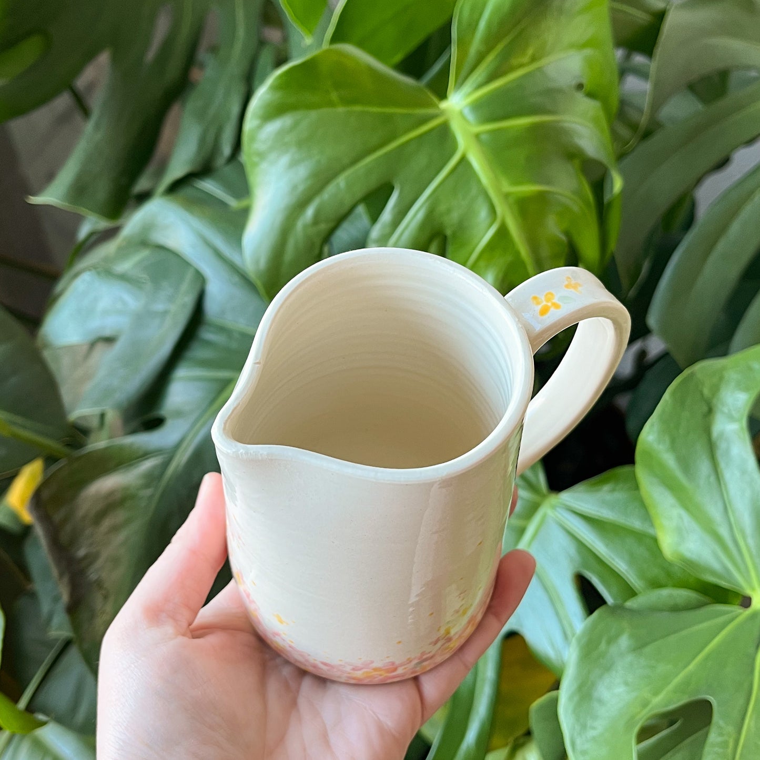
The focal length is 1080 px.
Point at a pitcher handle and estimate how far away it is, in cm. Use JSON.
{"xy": [580, 358], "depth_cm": 37.2}
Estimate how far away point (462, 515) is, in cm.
29.8
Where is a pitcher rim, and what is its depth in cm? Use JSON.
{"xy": [373, 469], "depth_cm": 28.0}
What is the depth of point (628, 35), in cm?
46.6
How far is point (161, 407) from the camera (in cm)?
50.6
